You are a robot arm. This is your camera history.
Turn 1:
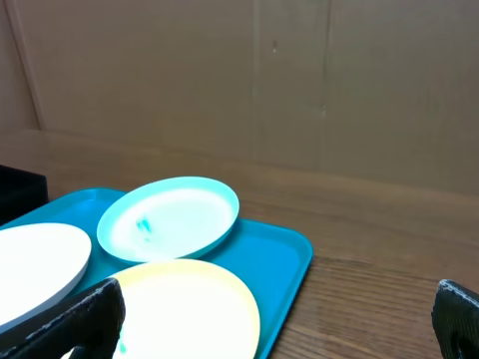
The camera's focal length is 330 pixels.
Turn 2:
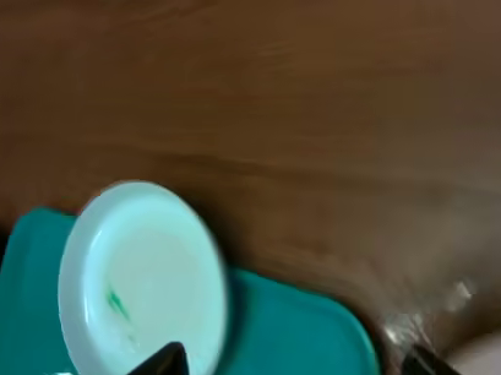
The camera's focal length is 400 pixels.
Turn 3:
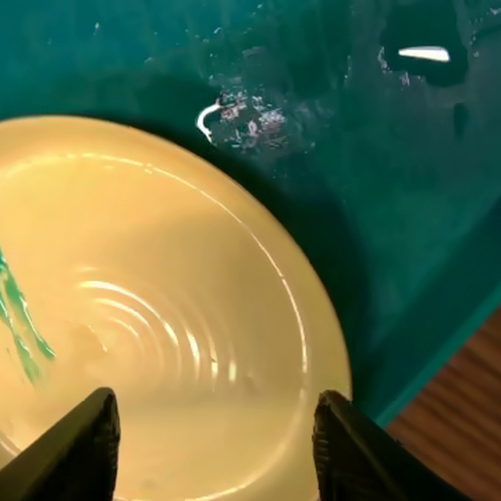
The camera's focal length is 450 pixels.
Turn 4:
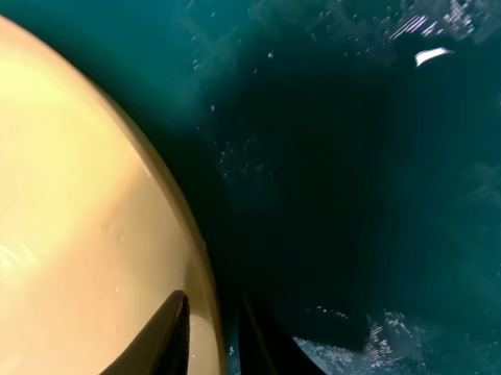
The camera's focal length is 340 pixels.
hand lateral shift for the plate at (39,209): 5.4 centimeters left.
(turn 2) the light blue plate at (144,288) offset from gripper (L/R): 13.0 centimeters left.
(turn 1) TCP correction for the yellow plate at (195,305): 8.4 centimeters left / 18.3 centimeters down.
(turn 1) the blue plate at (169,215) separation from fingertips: 40.7 centimeters.
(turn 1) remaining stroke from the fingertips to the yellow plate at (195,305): 17.2 centimeters.
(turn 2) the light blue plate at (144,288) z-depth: 34.3 centimeters.
